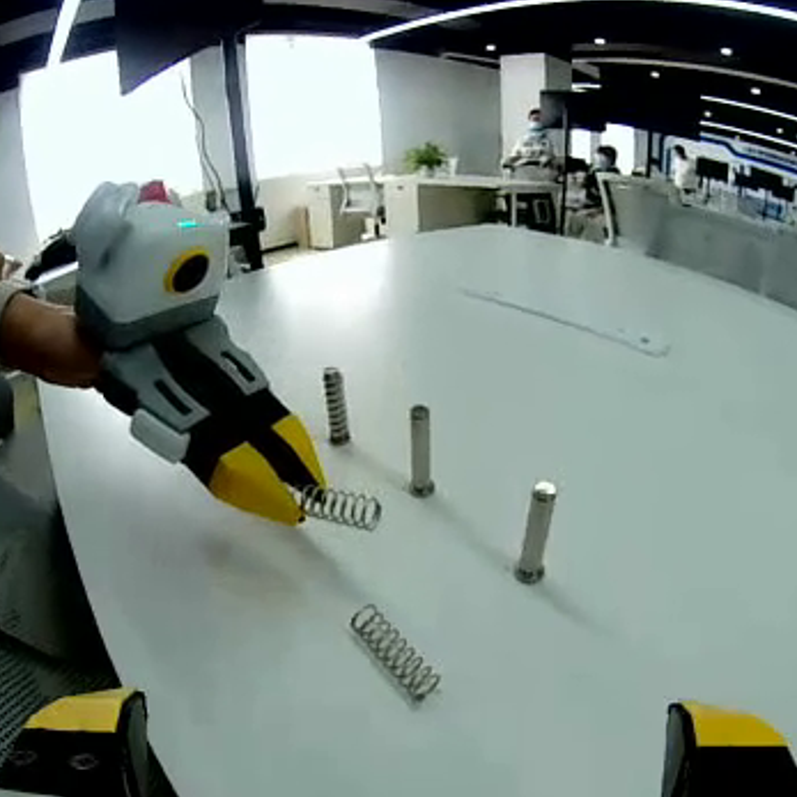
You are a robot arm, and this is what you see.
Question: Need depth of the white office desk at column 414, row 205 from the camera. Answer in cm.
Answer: 344.7

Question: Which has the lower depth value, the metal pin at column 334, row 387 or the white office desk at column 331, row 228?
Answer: metal pin

